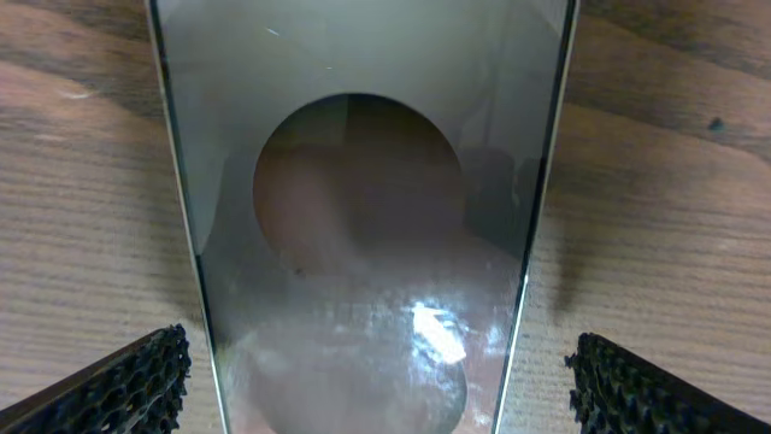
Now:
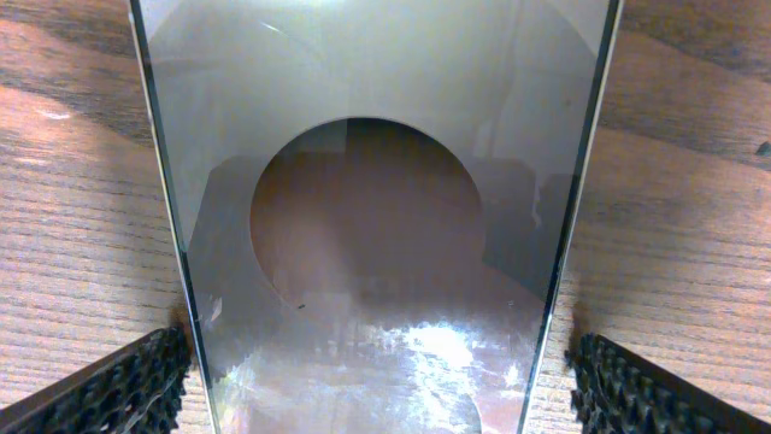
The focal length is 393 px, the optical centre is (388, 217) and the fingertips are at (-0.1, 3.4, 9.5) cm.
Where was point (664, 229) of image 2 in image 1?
[629, 199]
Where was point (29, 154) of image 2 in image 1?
[48, 131]
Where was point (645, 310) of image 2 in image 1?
[614, 275]
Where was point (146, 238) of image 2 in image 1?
[155, 210]
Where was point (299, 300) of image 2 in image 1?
[298, 266]
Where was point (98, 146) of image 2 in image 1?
[112, 123]
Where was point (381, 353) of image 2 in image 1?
[374, 314]
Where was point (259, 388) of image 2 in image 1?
[261, 350]
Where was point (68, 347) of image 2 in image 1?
[80, 315]
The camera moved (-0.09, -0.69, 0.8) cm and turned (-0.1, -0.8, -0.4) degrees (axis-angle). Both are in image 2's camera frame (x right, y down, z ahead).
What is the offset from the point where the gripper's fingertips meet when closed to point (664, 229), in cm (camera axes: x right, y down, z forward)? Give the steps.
Match in image 1: (629, 199)
Lens distortion: small
Corrected for the turn = (629, 199) rotated by (0.1, 0.8, 0.4) degrees = (637, 200)
Disparity in y = 200 - 229 = -29 px
Pixels from centre = 200 - 217 = -17 px
Depth = (focal length × move down - pixels from centre × move ahead) / disparity = (393 × (-0.69) - (-17) × 0.8) / (-29) = (-271.17 - (-13.6)) / (-29) = -257.57 / (-29) = 8.9 cm
Right of the camera = (x - centre x) × depth / focal length = (664 - 388) × 8.9 / 393 = 6.3 cm
Down from the camera = (y - centre y) × depth / focal length = (229 - 217) × 8.9 / 393 = 0.3 cm
From the fingertips = (right, down, depth) - fingertips = (6.3, 0.3, 8.9) - (-0.1, 3.4, 9.5) = (6.4, -3.1, -0.6) cm
Between the fingers? no
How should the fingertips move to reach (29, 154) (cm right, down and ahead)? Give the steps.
Match in image 1: (48, 131)
Lens distortion: small
Corrected for the turn = (48, 131) rotated by (0.1, 0.8, 0.4) degrees = (58, 129)
Disparity in x = 58 - 29 = 29 px
Pixels from centre = 58 - 388 = -330 px
Depth = (focal length × move right - pixels from centre × move ahead) / disparity = (393 × (-0.09) - (-330) × 0.8) / 29 = (-35.37 - (-264)) / 29 = 228.63 / 29 = 7.9 cm
Right of the camera = (x - centre x) × depth / focal length = (29 - 388) × 7.9 / 393 = -7.2 cm
Down from the camera = (y - centre y) × depth / focal length = (154 - 217) × 7.9 / 393 = -1.3 cm
From the fingertips = (right, down, depth) - fingertips = (-7.2, -1.3, 7.9) - (-0.1, 3.4, 9.5) = (-7.1, -4.7, -1.6) cm
Between the fingers? no
